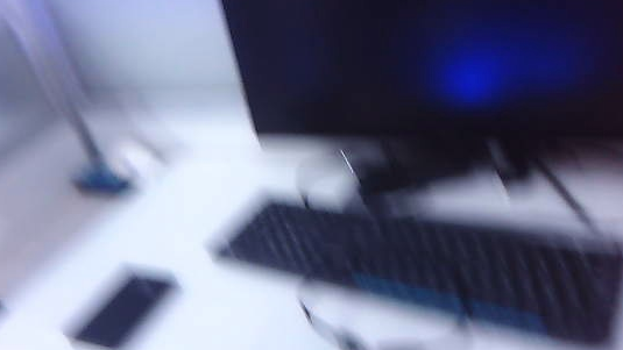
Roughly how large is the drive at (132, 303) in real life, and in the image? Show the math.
Physical size ≈ 11.0 cm
Opposite edges: (93, 345), (157, 278)
Apparent size = √((157 − 93)² + (345 − 278)²) = 93 px
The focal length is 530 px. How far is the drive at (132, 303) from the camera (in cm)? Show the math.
Depth = focal length × physical size ÷ apparent size = 530 × 11.0 ÷ 93 = 62.7 cm
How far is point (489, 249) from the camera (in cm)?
55.6
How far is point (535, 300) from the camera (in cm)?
48.8
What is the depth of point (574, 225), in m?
0.587
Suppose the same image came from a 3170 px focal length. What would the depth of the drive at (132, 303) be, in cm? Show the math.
Depth = focal length × physical size ÷ apparent size = 3170 × 11.0 ÷ 93 = 374.9 cm
